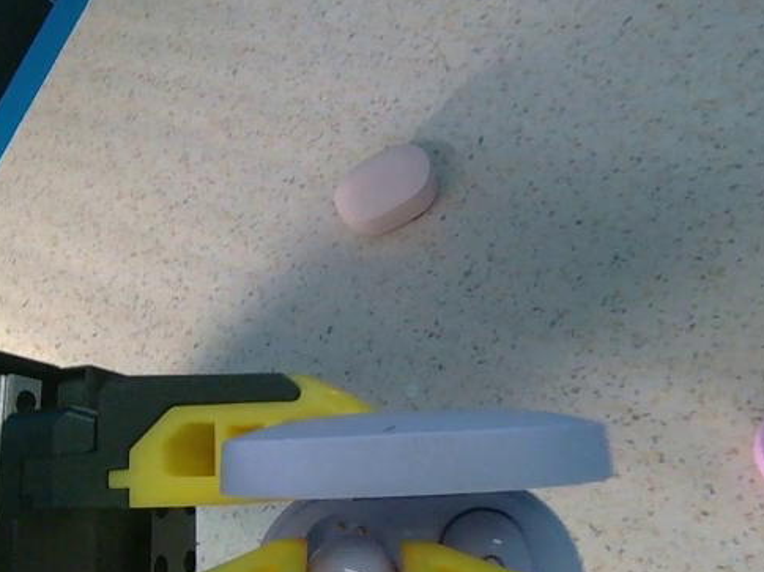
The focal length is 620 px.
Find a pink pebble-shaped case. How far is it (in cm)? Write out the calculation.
Location: (382, 194)
Edges: (342, 215), (430, 166)
Size in pixels = sqrt((430 - 342)^2 + (215 - 166)^2) = 101 px
True size: about 5.6 cm
Depth = focal length * true size / size in pixels = 620 * 5.6 / 101 = 34.4 cm
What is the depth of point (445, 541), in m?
0.104
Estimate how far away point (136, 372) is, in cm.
41.4
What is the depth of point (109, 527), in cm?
14.2
